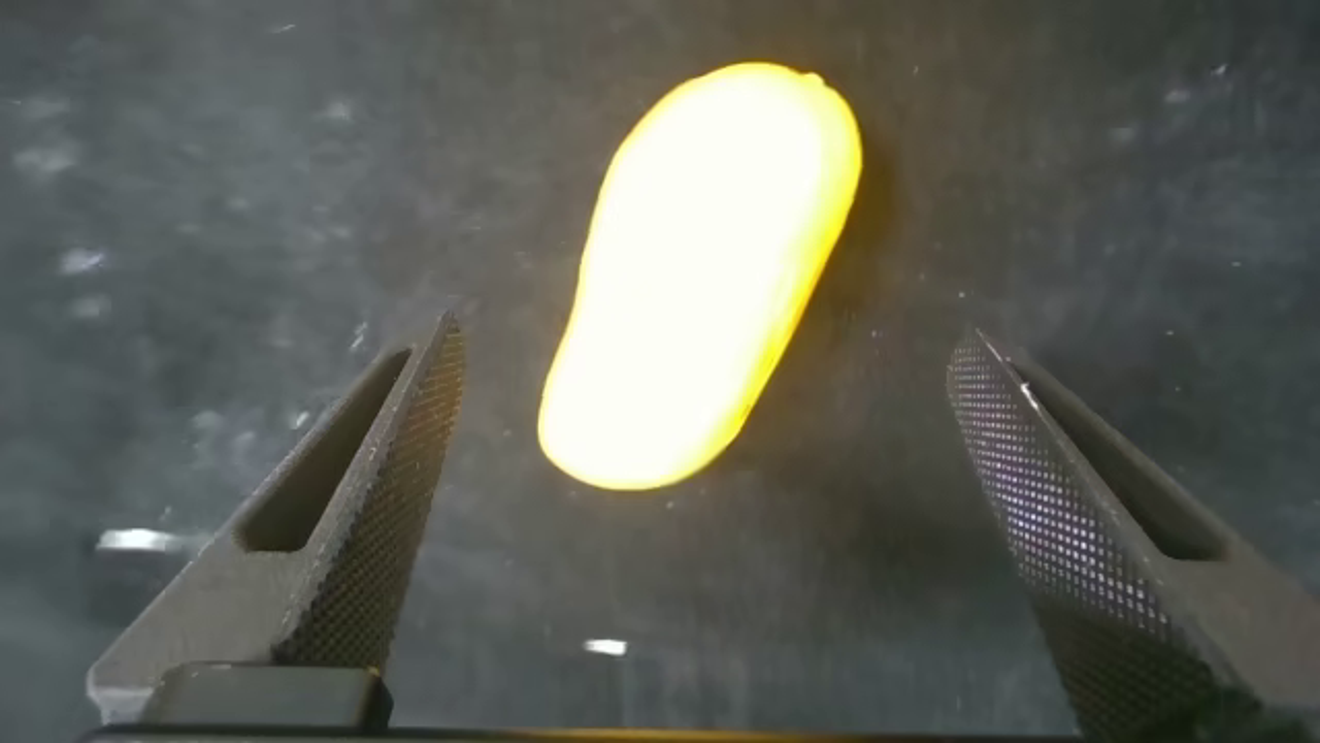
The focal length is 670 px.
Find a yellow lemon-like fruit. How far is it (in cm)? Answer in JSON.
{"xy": [735, 168], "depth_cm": 14.8}
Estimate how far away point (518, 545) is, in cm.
24.8
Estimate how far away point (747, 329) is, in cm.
15.7
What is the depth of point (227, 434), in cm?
25.2
